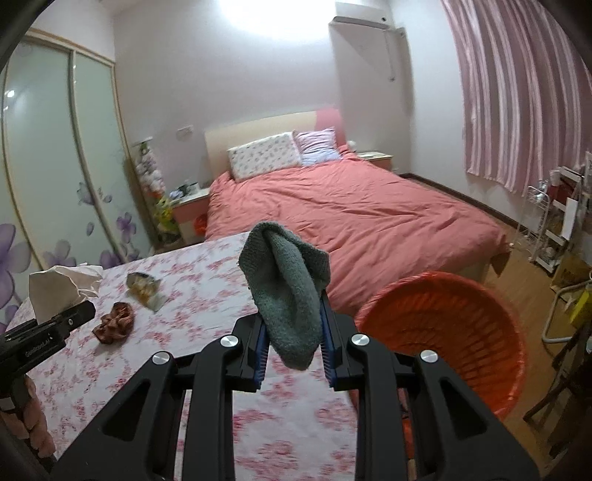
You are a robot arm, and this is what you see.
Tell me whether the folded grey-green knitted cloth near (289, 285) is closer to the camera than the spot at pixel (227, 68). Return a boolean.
True

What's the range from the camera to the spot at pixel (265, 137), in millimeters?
It's roughly 2158 millimeters from the lens.

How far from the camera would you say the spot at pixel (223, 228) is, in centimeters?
The camera is 126.8 centimeters from the spot at pixel (223, 228).

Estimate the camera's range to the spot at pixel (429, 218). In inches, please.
Maybe 38.5 inches.

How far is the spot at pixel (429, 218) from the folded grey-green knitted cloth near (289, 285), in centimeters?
Best guess: 110.4 centimeters.

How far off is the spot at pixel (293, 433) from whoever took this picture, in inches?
It's about 6.6 inches away.

